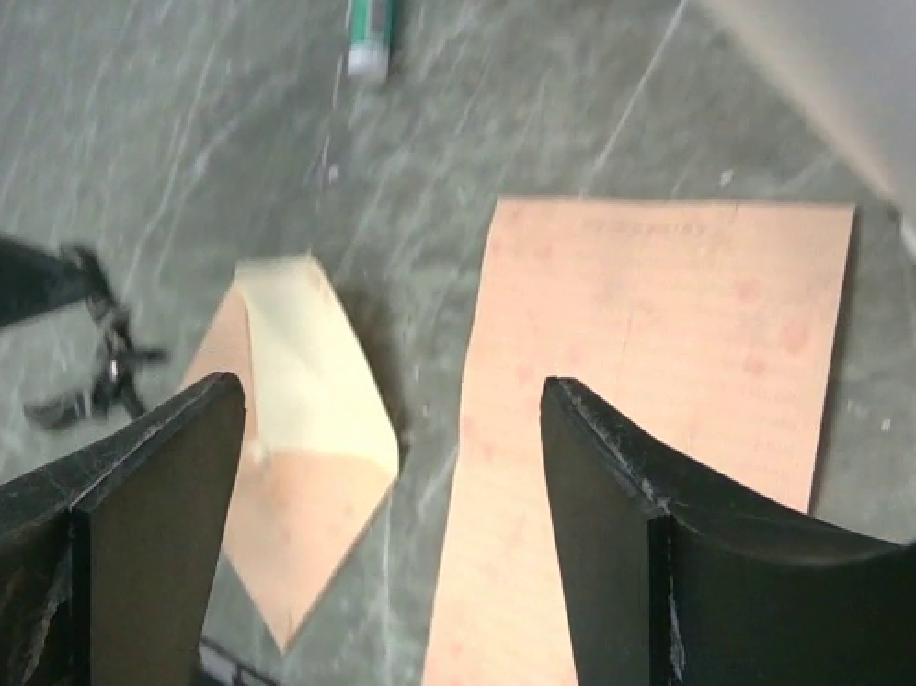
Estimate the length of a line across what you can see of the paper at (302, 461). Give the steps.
Actual size ≈ 16.9 cm
Edges: (258, 262), (329, 580)
Size in the image = √((329 - 258)² + (580 - 262)²) = 326 px
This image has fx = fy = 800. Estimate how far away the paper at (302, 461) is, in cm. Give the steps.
Distance = focal length × actual size / size in the image = 800 × 16.9 / 326 = 41.5 cm
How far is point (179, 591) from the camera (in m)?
0.112
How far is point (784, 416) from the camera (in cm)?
25.6
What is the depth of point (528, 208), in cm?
33.1
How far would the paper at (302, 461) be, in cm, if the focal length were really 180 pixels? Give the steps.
Distance = focal length × actual size / size in the image = 180 × 16.9 / 326 = 9.3 cm
